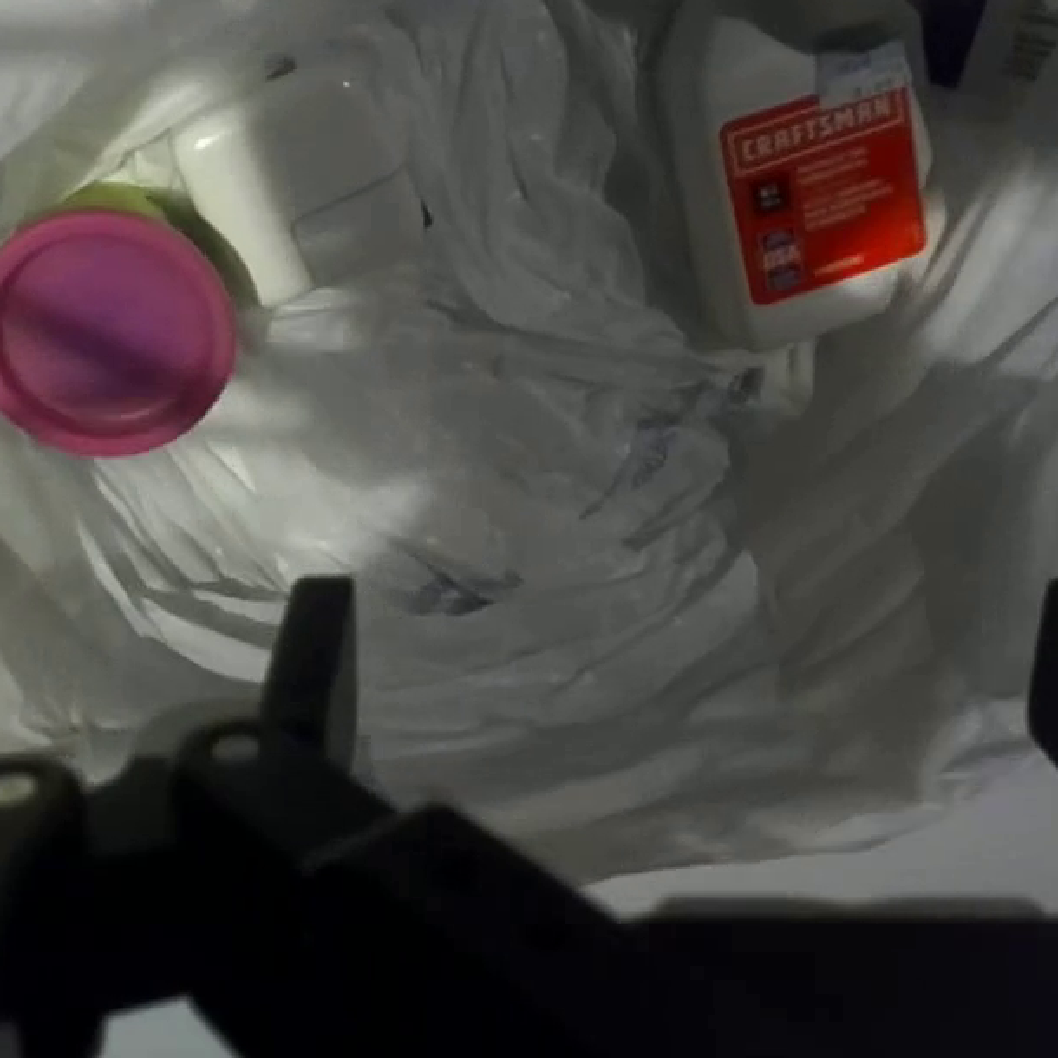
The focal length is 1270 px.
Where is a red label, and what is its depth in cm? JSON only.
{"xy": [819, 198], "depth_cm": 29.0}
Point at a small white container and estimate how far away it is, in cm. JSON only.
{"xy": [309, 179], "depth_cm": 27.1}
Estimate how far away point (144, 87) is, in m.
0.272
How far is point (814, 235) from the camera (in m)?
0.293
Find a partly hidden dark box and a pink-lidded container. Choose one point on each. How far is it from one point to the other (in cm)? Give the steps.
Partly hidden dark box: at (965, 14), depth ≈ 28.5 cm
Pink-lidded container: at (103, 330), depth ≈ 25.0 cm
Offset across the image ≈ 19.7 cm
Depth offset = 28.5 - 25.0 = 3.5 cm
Total distance = √(offset across the image² + depth offset²) = √(19.7² + 3.5²) = 20.0 cm
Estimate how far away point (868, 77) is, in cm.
28.1
